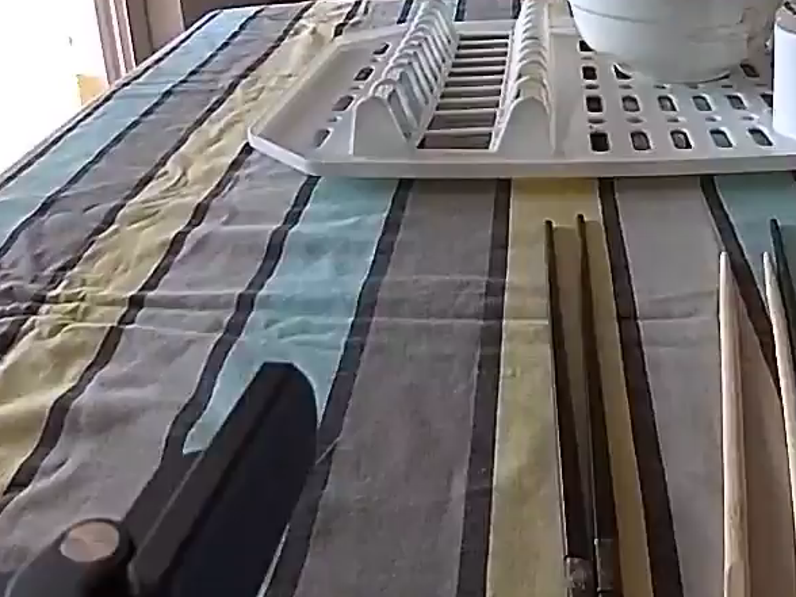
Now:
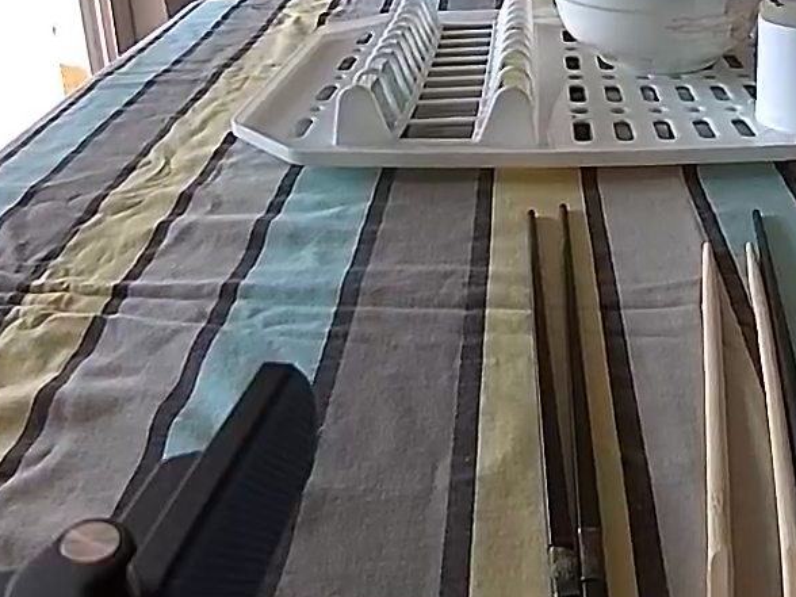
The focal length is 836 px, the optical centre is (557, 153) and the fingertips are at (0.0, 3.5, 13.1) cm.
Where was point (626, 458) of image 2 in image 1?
[642, 468]
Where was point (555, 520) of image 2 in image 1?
[571, 531]
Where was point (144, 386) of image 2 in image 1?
[159, 396]
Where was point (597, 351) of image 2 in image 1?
[614, 361]
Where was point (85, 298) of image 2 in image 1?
[102, 309]
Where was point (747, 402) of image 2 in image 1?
[765, 413]
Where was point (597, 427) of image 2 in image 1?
[614, 437]
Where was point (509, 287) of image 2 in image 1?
[526, 298]
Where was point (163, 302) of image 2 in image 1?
[179, 313]
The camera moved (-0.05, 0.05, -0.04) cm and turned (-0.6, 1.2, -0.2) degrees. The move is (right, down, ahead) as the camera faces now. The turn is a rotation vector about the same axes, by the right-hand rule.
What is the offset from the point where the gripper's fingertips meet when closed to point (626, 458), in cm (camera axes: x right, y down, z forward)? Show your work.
In image 1: (642, 468)
Lens distortion: too large to triangulate
Depth by eye: about 24.1 cm
Right of the camera: about 2.1 cm
Down from the camera: about 9.2 cm
Offset = (right, down, depth) - fingertips = (2.1, 9.2, 24.1) - (0.0, 3.5, 13.1) = (2.1, 5.7, 11.0) cm
Is that point where the fingertips would close? no
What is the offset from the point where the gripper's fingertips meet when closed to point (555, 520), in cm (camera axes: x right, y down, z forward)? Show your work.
In image 1: (571, 531)
Lens distortion: too large to triangulate
Depth by eye: about 21.3 cm
Right of the camera: about 0.0 cm
Down from the camera: about 10.0 cm
Offset = (right, down, depth) - fingertips = (0.0, 10.0, 21.3) - (0.0, 3.5, 13.1) = (0.0, 6.5, 8.2) cm
Is that point where the fingertips would close? no
